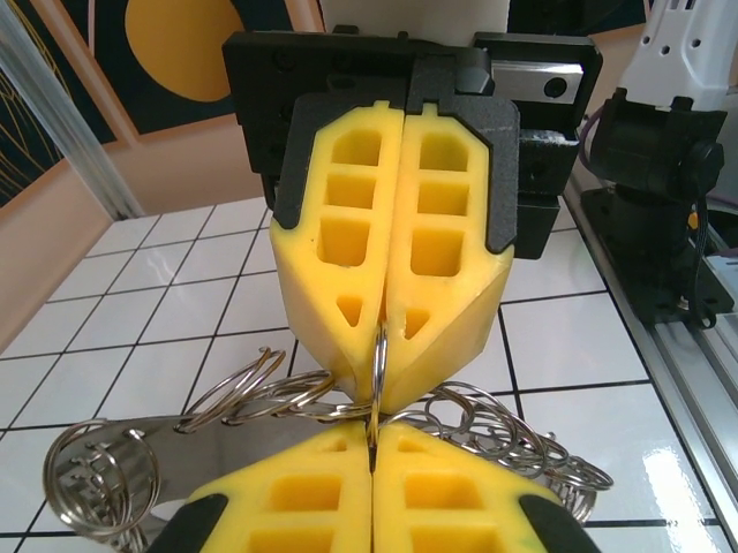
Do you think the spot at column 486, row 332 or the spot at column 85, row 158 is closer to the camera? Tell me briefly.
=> Looks like the spot at column 486, row 332.
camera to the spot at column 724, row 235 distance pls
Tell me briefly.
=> Approximately 43.1 centimeters.
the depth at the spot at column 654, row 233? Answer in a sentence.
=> That's 39.9 centimeters.
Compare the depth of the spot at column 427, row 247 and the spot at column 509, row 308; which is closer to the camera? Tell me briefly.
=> The spot at column 427, row 247, it seems.
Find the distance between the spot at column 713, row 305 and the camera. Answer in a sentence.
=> That's 37.0 centimeters.
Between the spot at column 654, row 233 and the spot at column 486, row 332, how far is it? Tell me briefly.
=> Straight line: 37.6 centimeters.
